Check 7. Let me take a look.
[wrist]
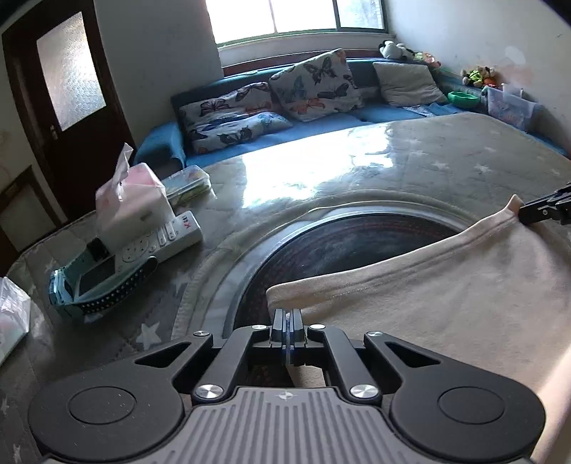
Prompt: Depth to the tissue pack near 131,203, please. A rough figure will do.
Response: approximately 238 millimetres

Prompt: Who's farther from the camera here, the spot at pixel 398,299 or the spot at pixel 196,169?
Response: the spot at pixel 196,169

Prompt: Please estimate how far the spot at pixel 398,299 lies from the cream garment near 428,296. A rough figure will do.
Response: approximately 23 millimetres

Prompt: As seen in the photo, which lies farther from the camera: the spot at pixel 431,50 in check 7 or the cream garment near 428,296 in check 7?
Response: the spot at pixel 431,50 in check 7

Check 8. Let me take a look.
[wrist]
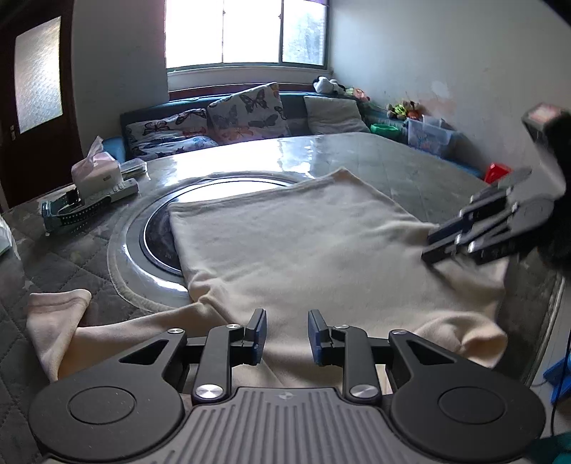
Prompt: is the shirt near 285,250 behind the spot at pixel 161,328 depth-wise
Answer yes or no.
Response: yes

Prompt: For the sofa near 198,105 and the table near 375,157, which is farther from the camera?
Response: the sofa

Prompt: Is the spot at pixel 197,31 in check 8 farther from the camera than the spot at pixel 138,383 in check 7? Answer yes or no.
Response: yes

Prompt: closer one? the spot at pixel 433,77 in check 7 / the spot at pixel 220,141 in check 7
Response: the spot at pixel 220,141 in check 7

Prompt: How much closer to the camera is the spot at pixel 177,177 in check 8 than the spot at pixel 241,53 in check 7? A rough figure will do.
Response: 1461 millimetres

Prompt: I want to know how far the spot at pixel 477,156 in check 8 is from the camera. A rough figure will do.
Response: approximately 1712 millimetres

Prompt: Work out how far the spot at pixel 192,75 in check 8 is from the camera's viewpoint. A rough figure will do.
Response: approximately 2093 millimetres

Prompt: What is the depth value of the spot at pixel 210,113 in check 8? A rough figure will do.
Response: approximately 1756 millimetres

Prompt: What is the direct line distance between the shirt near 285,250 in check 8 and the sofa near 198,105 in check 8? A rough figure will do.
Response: approximately 1977 millimetres

